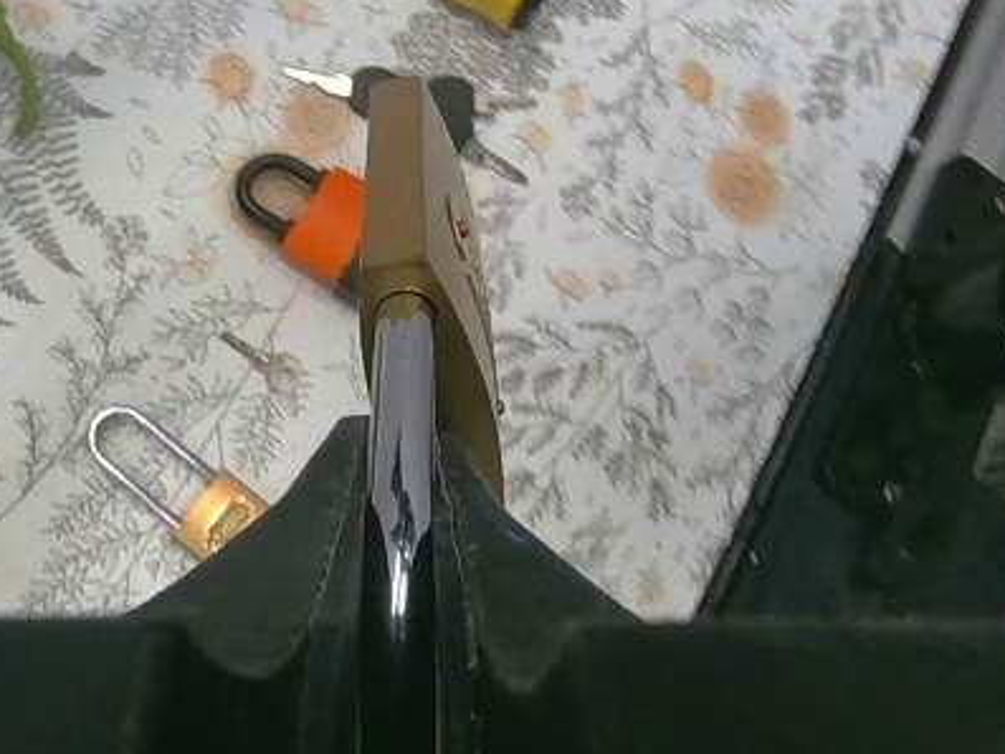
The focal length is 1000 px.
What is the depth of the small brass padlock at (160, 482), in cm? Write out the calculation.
True size: about 2.5 cm
Opposite edges: (142, 503), (190, 451)
Size in the image = sqrt((190 - 142)^2 + (503 - 451)^2) = 71 px
Depth = focal length * true size / size in the image = 1000 * 2.5 / 71 = 35.2 cm
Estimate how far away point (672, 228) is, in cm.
45.0
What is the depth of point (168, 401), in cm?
36.9
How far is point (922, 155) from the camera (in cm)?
50.2
